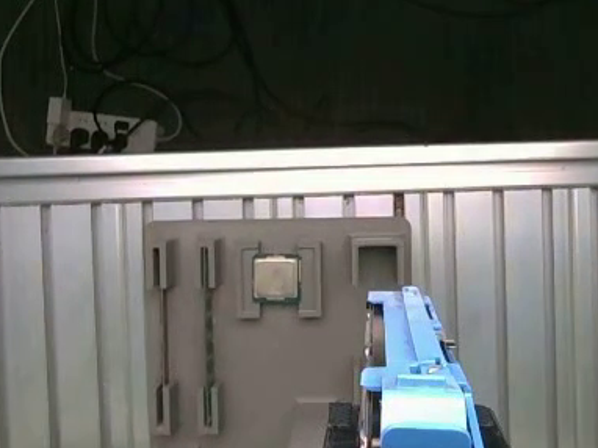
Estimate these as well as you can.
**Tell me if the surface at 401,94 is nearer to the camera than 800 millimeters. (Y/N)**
N.

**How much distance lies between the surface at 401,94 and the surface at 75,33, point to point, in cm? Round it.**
71 centimeters

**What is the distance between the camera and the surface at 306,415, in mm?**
Depth: 462 millimeters.

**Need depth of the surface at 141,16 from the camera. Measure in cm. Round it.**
I'd say 135 centimeters.

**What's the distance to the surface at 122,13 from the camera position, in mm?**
Around 1357 millimeters.

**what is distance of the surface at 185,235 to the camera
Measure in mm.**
496 millimeters.

